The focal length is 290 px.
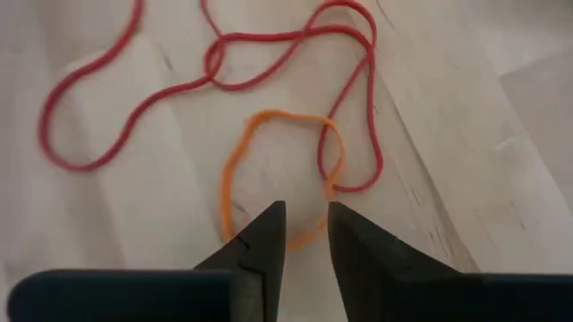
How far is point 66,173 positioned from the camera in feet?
0.42

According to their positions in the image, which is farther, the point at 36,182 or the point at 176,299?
the point at 36,182

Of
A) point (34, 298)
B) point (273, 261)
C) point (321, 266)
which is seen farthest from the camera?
point (321, 266)

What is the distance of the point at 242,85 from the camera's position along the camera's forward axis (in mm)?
130

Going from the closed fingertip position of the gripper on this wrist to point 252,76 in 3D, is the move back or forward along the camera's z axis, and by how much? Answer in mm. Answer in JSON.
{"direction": "forward", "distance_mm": 22}

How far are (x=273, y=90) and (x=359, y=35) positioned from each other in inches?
1.83

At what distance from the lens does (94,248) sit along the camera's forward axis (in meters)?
0.12

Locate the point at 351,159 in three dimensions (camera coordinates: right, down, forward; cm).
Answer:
(2.9, -0.2, 12.4)

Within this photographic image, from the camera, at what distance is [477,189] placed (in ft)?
0.40

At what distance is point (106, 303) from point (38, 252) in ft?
0.42

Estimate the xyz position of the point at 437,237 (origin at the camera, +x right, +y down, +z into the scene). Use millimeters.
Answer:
(63, 30, 119)

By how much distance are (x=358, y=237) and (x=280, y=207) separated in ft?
0.10

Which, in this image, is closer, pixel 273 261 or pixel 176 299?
pixel 176 299

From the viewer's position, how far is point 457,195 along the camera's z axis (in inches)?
4.74

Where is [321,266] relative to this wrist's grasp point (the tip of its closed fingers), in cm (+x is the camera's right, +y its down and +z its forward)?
(0.5, 2.4, 1.0)

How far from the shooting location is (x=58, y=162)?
0.13 metres

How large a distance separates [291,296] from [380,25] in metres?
0.12

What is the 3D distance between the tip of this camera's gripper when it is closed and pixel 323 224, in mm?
15

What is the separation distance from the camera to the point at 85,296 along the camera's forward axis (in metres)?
0.03

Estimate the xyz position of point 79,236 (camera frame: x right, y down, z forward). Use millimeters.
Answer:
(-90, 32, 126)

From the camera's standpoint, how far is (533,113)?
4.86 inches

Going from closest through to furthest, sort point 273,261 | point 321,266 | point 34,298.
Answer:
1. point 34,298
2. point 273,261
3. point 321,266

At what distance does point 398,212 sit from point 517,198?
5.0 centimetres

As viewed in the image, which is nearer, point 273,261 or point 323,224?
point 273,261

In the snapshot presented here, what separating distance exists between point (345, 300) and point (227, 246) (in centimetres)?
4.1

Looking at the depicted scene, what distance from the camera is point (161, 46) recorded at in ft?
0.44

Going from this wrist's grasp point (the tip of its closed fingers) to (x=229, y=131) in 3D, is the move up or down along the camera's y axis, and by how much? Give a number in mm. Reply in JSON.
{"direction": "up", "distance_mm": 32}
